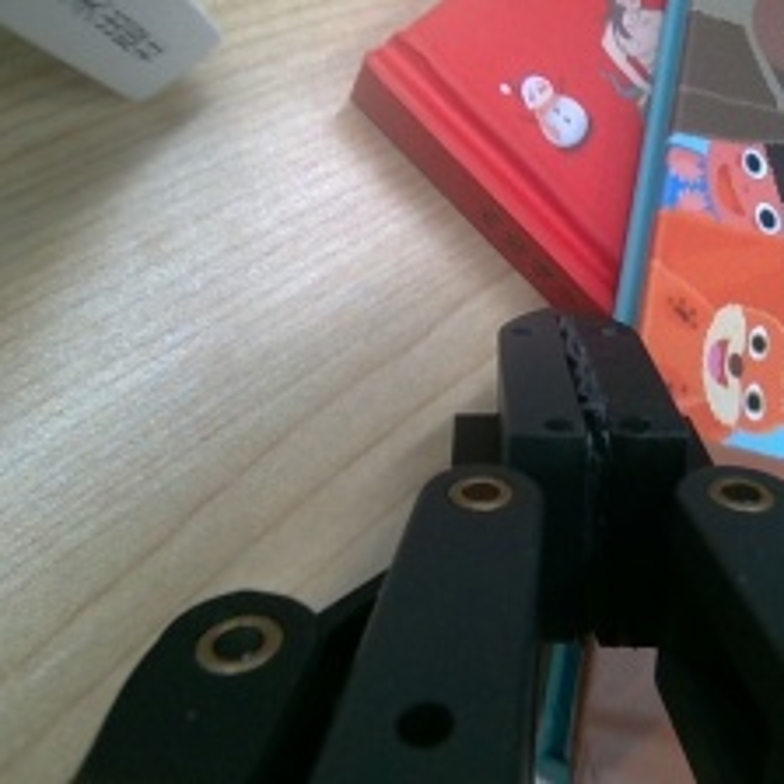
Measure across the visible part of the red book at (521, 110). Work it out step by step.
Actual size: about 4.8 cm
Edge pixels: (359, 84), (642, 131)
Apparent size = sqrt((642 - 359)^2 + (131 - 84)^2) = 287 px
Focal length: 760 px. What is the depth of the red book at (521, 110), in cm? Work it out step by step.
Distance = focal length * actual size / apparent size = 760 * 4.8 / 287 = 12.7 cm
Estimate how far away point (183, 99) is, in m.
0.112
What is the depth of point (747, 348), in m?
0.110
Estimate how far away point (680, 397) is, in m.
0.102
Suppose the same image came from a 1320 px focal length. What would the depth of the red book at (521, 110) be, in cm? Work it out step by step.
Distance = focal length * actual size / apparent size = 1320 * 4.8 / 287 = 22.1 cm
